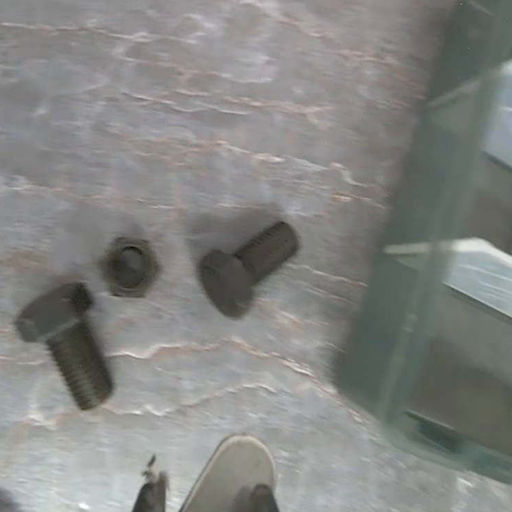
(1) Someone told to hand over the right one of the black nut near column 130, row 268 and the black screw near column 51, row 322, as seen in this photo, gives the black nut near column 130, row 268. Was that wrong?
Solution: No.
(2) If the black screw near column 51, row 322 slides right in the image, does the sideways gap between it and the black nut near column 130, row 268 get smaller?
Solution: Yes.
